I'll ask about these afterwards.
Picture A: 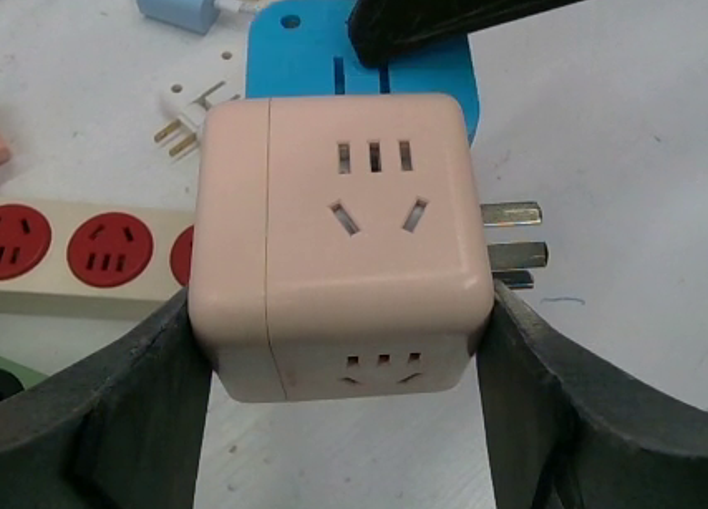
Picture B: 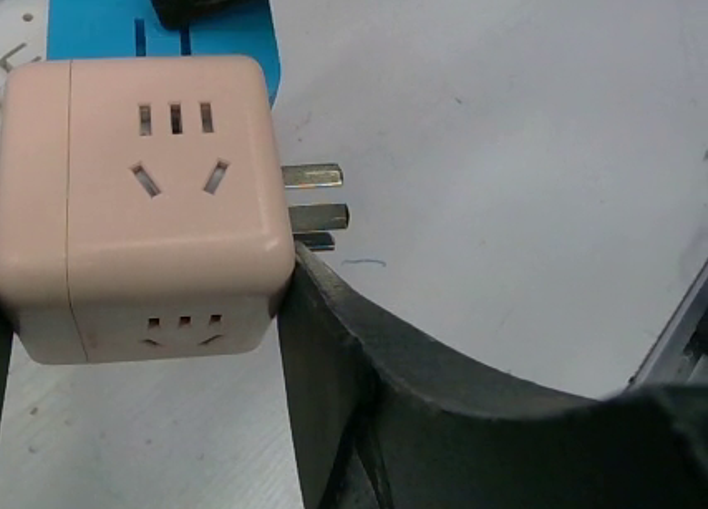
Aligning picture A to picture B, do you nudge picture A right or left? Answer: left
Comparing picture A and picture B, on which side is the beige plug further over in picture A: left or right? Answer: right
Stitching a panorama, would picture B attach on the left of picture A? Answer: no
